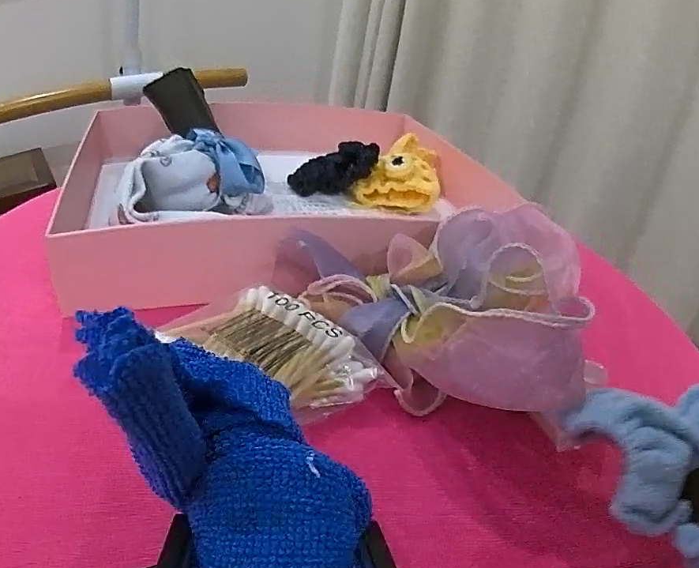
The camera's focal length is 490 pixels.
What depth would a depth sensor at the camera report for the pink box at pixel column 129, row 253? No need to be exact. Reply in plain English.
About 222 millimeters.
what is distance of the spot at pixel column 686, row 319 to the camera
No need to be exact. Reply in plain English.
I'd say 994 millimeters.
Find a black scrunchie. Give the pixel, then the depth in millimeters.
column 335, row 170, 361 millimeters
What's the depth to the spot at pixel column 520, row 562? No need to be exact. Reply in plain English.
161 millimeters or so.
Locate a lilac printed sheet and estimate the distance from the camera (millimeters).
I can't find the lilac printed sheet in this picture.
